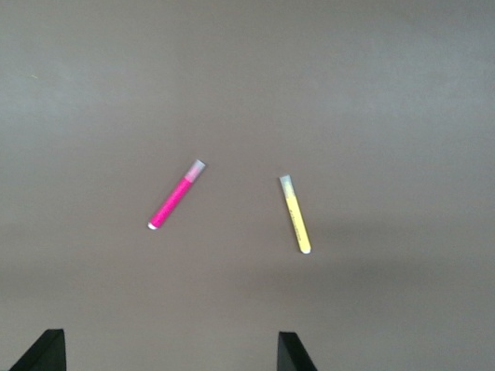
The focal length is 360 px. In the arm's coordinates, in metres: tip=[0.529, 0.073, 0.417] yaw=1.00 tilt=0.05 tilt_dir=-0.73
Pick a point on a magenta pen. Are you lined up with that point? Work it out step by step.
Magenta pen: at (187, 181)
Going straight down, the gripper lands at: (191, 203)
Offset right in the picture ≈ -0.006 m
Offset up in the picture ≈ 0.037 m
Picture right, in the arm's axes = (cos(yaw), sin(yaw)) = (cos(1.00), sin(1.00)) = (0.540, 0.841)
Picture up, in the arm's axes = (-sin(yaw), cos(yaw)) = (-0.841, 0.540)
Move = offset right × picture right + offset up × picture up = -0.006 × (0.540, 0.841) + 0.037 × (-0.841, 0.540) = (-0.034, 0.015) m
Target = tip + move = (0.529, 0.073) + (-0.034, 0.015) = (0.495, 0.088) m
Length of the move = √((-0.034)² + 0.015²) = 0.037 m
Lined up (within 0.02 m)? 0.037 ≥ 0.02, so no
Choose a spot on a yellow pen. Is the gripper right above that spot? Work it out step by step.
Yellow pen: at (286, 181)
Going straight down, the gripper lands at: (191, 203)
Offset right in the picture ≈ 0.151 m
Offset up in the picture ≈ 0.035 m
Picture right, in the arm's axes = (cos(yaw), sin(yaw)) = (cos(1.00), sin(1.00)) = (0.540, 0.841)
Picture up, in the arm's axes = (-sin(yaw), cos(yaw)) = (-0.841, 0.540)
Move = offset right × picture right + offset up × picture up = 0.151 × (0.540, 0.841) + 0.035 × (-0.841, 0.540) = (0.052, 0.146) m
Target = tip + move = (0.529, 0.073) + (0.052, 0.146) = (0.581, 0.219) m
Length of the move = √(0.052² + 0.146²) = 0.155 m
Lined up (within 0.02 m)? 0.155 ≥ 0.02, so no
